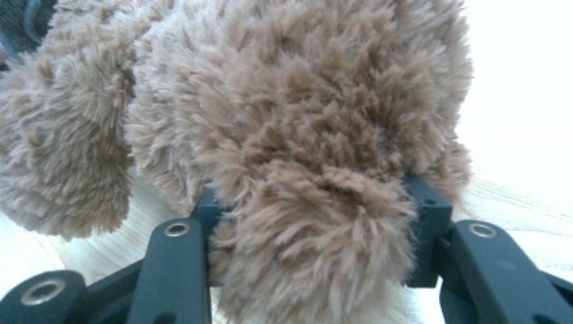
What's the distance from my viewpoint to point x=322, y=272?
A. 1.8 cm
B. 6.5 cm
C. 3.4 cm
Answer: B
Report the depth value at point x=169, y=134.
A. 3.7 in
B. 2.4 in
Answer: A
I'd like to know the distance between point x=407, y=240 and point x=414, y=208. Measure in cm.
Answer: 0.8 cm
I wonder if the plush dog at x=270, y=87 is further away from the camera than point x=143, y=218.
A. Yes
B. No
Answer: B
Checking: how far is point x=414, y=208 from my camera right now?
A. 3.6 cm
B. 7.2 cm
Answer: B
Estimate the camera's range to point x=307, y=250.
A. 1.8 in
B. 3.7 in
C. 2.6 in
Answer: C
